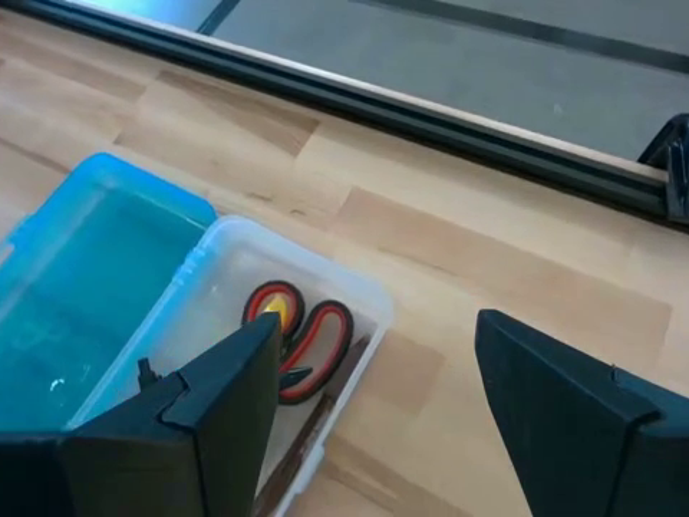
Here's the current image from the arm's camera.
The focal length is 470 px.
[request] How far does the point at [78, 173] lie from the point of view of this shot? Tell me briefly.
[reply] About 354 mm.
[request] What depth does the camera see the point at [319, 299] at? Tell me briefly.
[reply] Somewhere near 313 mm.
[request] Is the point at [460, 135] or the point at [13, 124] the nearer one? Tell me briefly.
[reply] Closer: the point at [460, 135]
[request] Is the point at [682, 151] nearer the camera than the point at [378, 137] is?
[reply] yep
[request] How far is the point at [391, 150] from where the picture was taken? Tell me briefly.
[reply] Somewhere near 356 mm.
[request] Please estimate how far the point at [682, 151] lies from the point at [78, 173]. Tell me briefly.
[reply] 421 mm or so.
